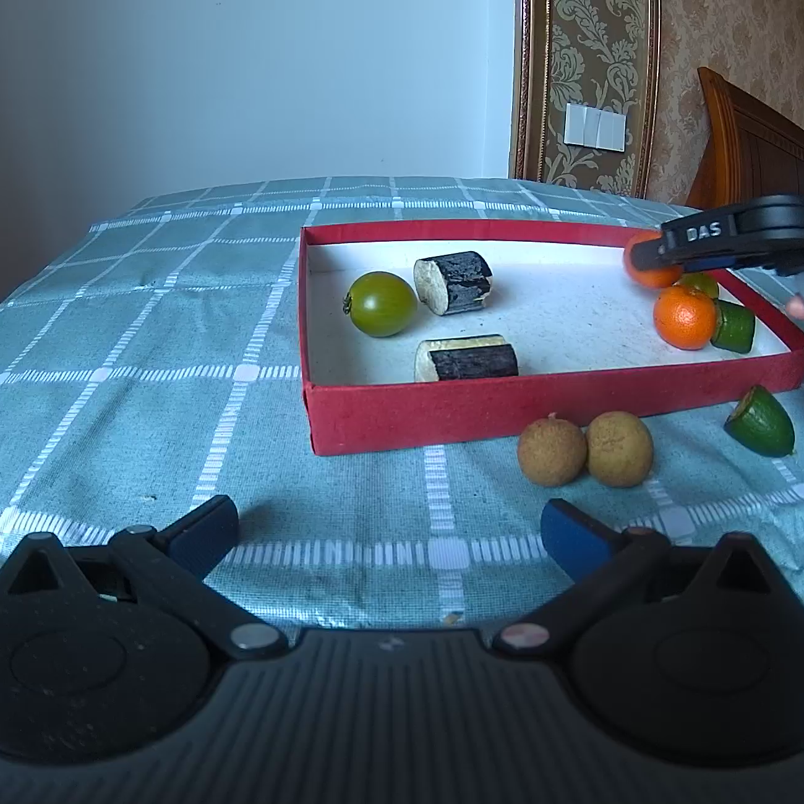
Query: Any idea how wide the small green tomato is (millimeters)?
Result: roughly 34mm
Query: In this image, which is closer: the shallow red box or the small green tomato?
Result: the shallow red box
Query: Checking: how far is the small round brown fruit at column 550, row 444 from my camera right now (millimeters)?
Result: roughly 153mm
